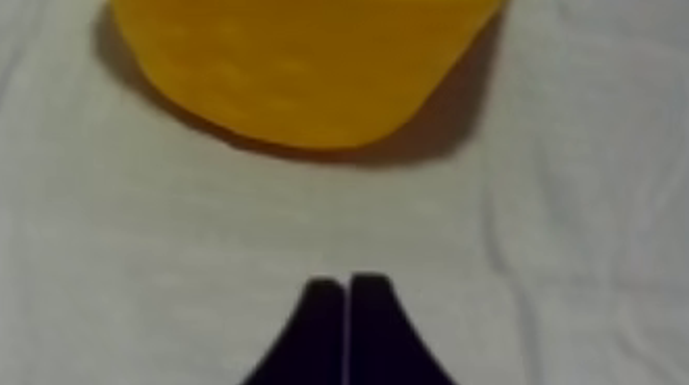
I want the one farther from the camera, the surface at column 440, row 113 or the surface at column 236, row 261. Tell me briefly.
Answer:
the surface at column 440, row 113
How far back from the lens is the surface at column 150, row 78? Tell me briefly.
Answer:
The camera is 34 cm from the surface at column 150, row 78.
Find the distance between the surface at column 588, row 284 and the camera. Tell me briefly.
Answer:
The surface at column 588, row 284 sits about 32 cm away.
